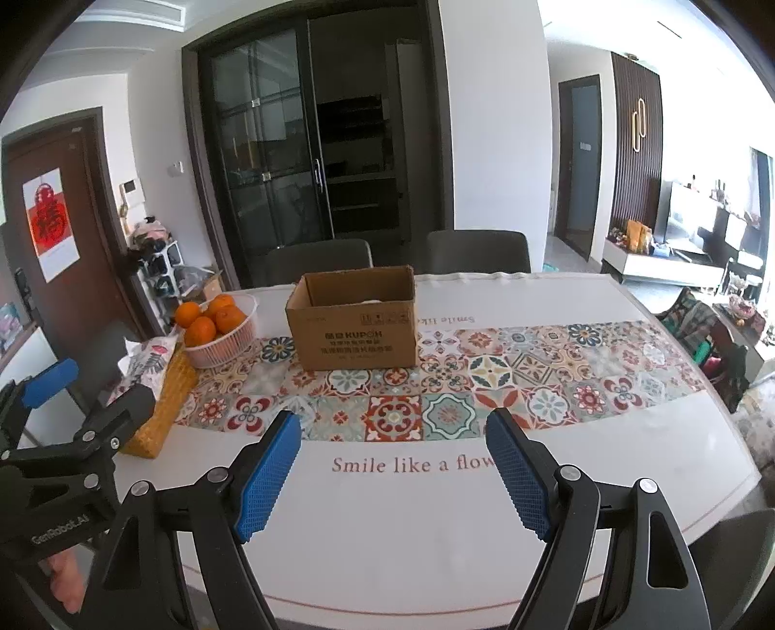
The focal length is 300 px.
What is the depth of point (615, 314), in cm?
66.0
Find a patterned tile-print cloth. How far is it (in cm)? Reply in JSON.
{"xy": [580, 372], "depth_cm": 51.7}
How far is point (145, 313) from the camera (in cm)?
162.9
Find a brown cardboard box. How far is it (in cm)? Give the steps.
Pixel: (337, 331)
Endpoints: (288, 322), (414, 316)
Apparent size = √((414 − 288)² + (322 − 316)²) = 126 px
True size ≈ 22.7 cm
Distance from the camera = focal length × true size ÷ apparent size = 300 × 22.7 ÷ 126 = 54.0 cm
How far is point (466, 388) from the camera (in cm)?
52.3
